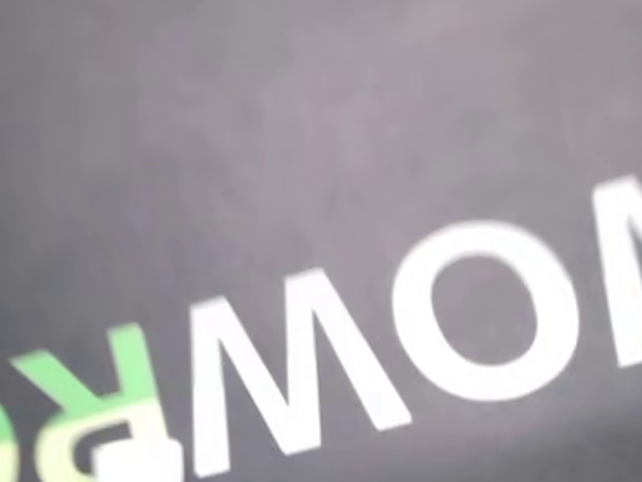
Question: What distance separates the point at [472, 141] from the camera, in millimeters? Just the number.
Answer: 146

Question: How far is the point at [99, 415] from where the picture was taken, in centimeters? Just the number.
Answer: 13.6

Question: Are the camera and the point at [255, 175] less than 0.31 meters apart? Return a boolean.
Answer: True

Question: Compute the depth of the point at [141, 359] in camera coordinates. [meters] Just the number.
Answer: 0.138

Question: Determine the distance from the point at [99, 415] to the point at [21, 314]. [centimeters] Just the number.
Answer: 3.2

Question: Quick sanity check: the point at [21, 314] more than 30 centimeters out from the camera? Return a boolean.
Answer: False

